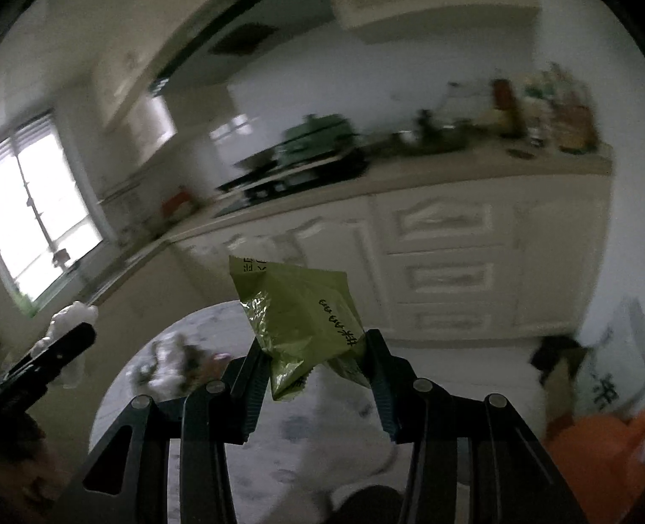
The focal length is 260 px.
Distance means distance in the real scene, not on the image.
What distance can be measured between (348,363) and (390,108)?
1272 mm

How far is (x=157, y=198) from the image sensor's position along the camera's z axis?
5.919 feet

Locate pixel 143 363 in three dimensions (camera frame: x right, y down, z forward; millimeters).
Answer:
(-440, 247, 496)

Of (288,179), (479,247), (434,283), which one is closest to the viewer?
(479,247)

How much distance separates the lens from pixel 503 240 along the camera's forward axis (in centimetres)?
66.6

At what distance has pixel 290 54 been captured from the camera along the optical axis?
1.047m

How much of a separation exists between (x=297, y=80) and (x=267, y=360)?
1.441 meters

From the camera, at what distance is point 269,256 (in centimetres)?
110.3

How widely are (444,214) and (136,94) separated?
1.898 meters

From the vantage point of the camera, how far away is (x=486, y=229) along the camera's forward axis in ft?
2.216

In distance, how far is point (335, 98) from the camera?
113.0 centimetres

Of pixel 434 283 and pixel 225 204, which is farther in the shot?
pixel 225 204

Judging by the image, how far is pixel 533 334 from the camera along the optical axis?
2.596ft

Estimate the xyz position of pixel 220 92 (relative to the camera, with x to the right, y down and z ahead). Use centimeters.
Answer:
(-64.1, -108.6, 131.2)

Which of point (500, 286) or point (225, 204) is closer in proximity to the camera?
point (500, 286)

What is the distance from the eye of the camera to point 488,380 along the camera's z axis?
2.753ft

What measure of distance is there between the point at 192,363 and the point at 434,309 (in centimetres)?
85.0

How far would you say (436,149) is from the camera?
0.776 metres

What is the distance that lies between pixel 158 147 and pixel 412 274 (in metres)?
1.683

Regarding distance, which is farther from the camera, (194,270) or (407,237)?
(194,270)

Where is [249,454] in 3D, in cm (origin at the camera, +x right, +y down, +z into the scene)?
(-9.2, 24.3, 25.5)

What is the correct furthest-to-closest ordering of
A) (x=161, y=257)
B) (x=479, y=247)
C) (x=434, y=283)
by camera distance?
1. (x=161, y=257)
2. (x=434, y=283)
3. (x=479, y=247)

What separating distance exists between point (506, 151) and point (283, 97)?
113.5 cm
